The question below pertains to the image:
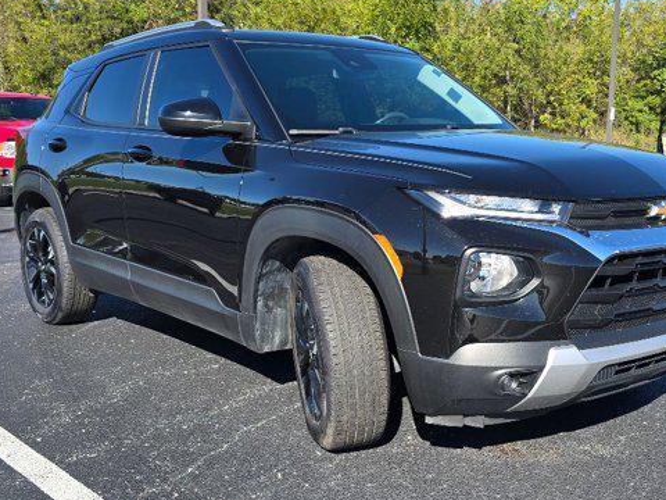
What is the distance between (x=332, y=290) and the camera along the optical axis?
2976 millimetres

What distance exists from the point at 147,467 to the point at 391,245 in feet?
4.44

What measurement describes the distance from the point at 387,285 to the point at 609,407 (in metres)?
1.56

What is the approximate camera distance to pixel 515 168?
2.71m

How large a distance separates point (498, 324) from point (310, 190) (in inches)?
36.1

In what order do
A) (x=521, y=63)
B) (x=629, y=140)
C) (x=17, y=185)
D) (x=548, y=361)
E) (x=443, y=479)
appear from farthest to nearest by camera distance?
(x=629, y=140) > (x=521, y=63) > (x=17, y=185) > (x=443, y=479) > (x=548, y=361)

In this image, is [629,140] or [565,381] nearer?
[565,381]

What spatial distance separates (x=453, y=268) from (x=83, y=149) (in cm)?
281

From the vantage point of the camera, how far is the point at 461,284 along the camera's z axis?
8.33 feet

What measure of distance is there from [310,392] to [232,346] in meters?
1.51

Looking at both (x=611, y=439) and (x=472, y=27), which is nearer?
(x=611, y=439)

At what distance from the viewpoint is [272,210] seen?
3.17 m

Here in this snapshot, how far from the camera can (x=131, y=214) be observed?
13.5 feet

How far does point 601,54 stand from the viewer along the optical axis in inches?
1149

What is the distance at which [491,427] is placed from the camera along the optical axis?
349 centimetres

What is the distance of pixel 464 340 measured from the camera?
8.43 feet

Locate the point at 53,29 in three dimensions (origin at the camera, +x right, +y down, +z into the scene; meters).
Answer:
(-10.61, -8.37, 30.19)

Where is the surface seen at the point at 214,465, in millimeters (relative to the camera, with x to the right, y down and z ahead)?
(-466, 851, 3148)

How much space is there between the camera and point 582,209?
8.52 ft

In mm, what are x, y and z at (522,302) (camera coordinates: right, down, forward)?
(617, 170, 2534)

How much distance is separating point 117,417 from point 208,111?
1.46 m

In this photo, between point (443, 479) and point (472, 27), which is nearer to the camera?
point (443, 479)

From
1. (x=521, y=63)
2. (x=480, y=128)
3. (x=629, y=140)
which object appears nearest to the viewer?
(x=480, y=128)
